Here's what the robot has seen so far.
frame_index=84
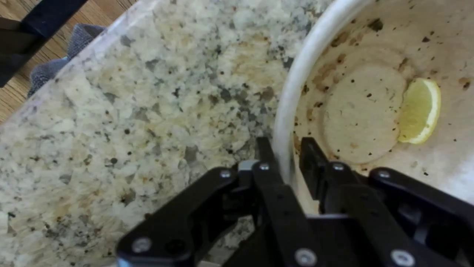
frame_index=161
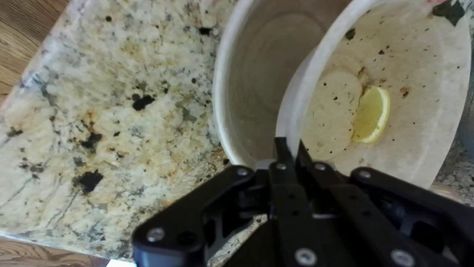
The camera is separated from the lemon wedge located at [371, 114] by 24.8 cm.
